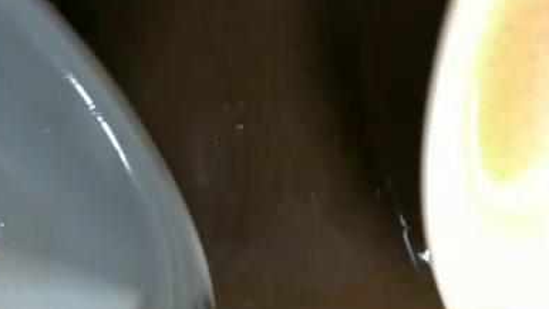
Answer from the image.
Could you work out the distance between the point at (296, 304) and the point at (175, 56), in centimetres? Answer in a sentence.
That's roughly 6.4 cm.
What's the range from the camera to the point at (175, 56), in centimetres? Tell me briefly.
Depth: 8.1 cm.
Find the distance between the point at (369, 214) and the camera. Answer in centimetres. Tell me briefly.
Depth: 9.9 cm.
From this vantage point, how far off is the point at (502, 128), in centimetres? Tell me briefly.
Maybe 8.7 cm.
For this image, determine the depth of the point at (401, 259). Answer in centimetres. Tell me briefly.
Estimated at 10.5 cm.
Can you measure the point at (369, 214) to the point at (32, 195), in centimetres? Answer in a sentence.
The distance is about 7.0 cm.
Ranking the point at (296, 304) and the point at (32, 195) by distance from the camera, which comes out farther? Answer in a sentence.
The farther one is the point at (296, 304).
